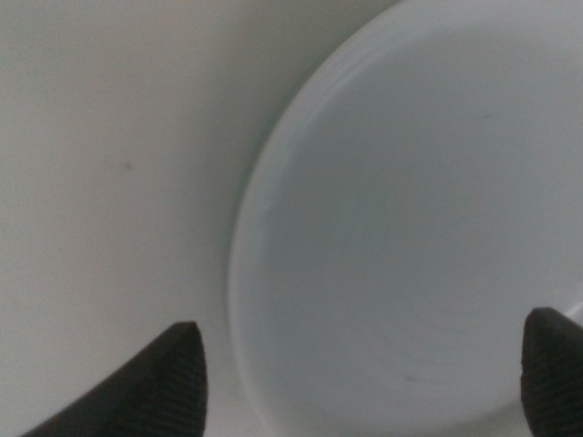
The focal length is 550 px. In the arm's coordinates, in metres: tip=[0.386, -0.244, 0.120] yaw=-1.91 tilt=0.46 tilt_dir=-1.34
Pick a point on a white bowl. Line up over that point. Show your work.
White bowl: at (448, 219)
Where the gripper would land: (278, 276)
Gap right in the image ≈ 0.068 m
Gap up in the image ≈ 0.014 m
Image right, in the arm's axes = (cos(yaw), sin(yaw)) = (cos(-1.91), sin(-1.91)) = (-0.333, -0.943)
Image up, in the arm's axes = (-sin(yaw), cos(yaw)) = (0.943, -0.333)
Move = gap right * image right + gap up * image up = 0.068 * (-0.333, -0.943) + 0.014 * (0.943, -0.333) = (-0.009, -0.069) m
New position = tip + move = (0.386, -0.244) + (-0.009, -0.069) = (0.377, -0.313) m
Distance to move = sqrt((-0.009)^2 + (-0.069)^2) = 0.070 m
Lined up already (within 0.02 m)? 0.070 >= 0.02, so no
